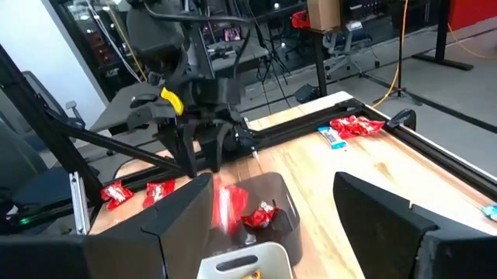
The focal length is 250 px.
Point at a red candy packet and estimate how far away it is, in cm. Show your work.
Pixel: (352, 126)
Edges: (335, 129), (381, 121)
Size in the image = √((381 − 335)² + (129 − 121)²) = 47 px
True size ≈ 10.9 cm
Distance = focal length × true size ÷ size in the image = 250 × 10.9 ÷ 47 = 58.0 cm
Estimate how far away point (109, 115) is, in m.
1.097
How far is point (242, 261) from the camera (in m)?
0.335
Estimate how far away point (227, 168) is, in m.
0.637
